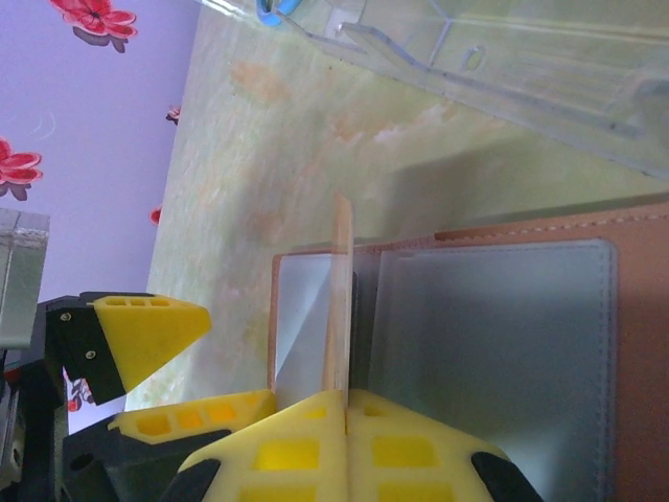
**Question:** The spot at pixel 319,174 is how far from the camera?
**Answer:** 18.9 cm.

**Question:** What's the camera depth reading for the spot at pixel 146,240?
**Answer:** 65.5 cm.

**Question:** How far from the camera would you say the spot at pixel 81,47 is?
**Answer:** 62.1 cm.

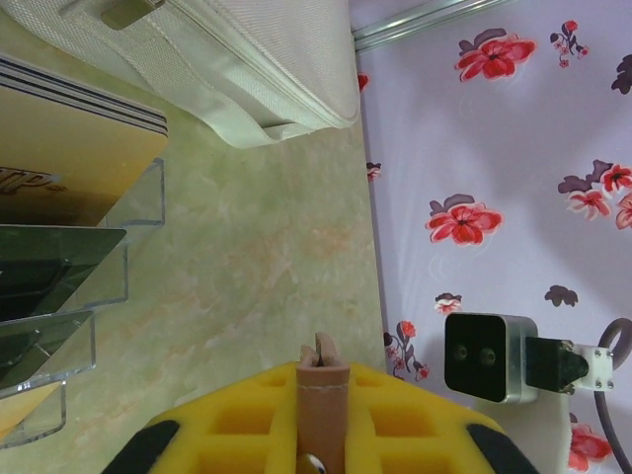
**Question:** The spot at pixel 56,356 is how far from the camera?
**Answer:** 18.6 cm.

**Question:** What's the camera depth reading for the spot at pixel 604,97?
**Answer:** 57.0 cm.

**Question:** How far from the camera would you say the spot at pixel 493,370 is?
**Answer:** 18.6 cm.

